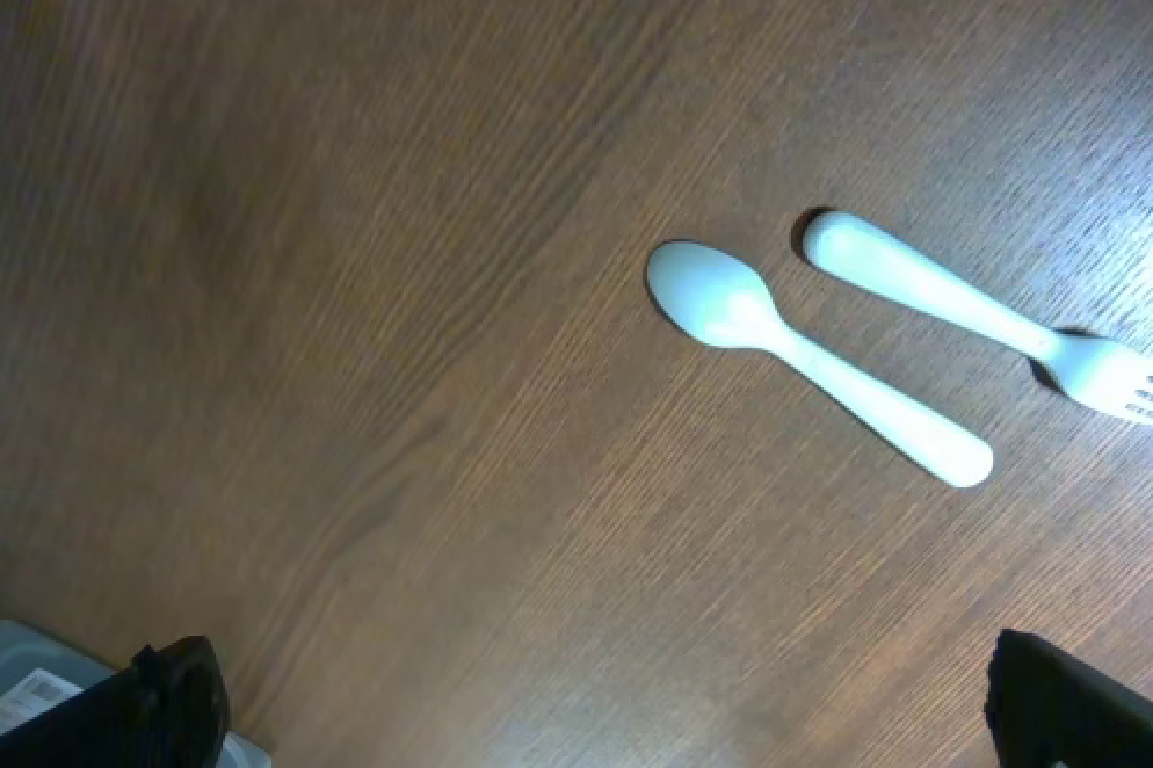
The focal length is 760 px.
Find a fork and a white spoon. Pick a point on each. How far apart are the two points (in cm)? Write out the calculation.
Fork: pixel (1100, 372), depth ≈ 27.7 cm
White spoon: pixel (711, 291), depth ≈ 28.2 cm
Difference across the image ≈ 14.7 cm
Depth difference = 28.2 − 27.7 = 0.5 cm
Straight-line distance = √(difference across the image² + depth difference²) = √(14.7² + 0.5²) = 14.7 cm
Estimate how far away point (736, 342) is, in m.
0.290
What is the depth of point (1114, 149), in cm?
26.1
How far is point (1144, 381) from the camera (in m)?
0.278
